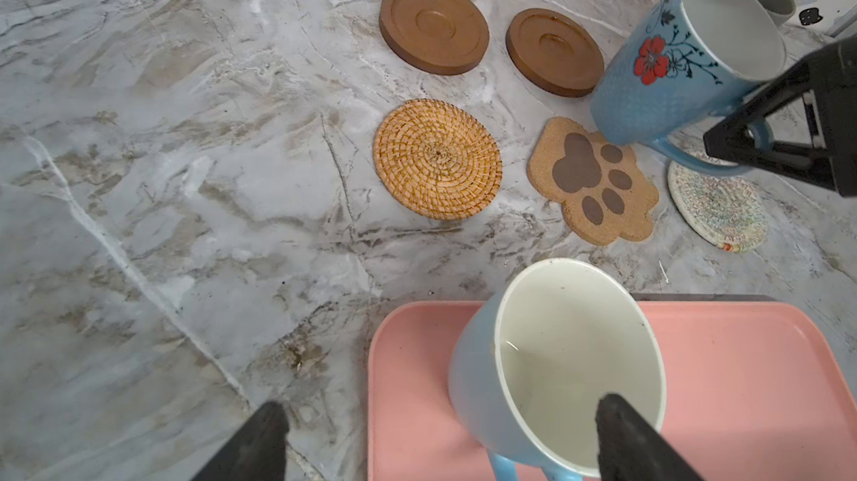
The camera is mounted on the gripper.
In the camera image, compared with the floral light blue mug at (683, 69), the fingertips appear lower.
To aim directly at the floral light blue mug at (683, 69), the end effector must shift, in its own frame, up.
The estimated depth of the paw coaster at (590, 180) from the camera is 36.3 centimeters.
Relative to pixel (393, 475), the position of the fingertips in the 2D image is higher.
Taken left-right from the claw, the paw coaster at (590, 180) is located 13.2 centimeters right.
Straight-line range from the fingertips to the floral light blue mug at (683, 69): 24.0 centimeters.
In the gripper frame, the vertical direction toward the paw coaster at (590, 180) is down.
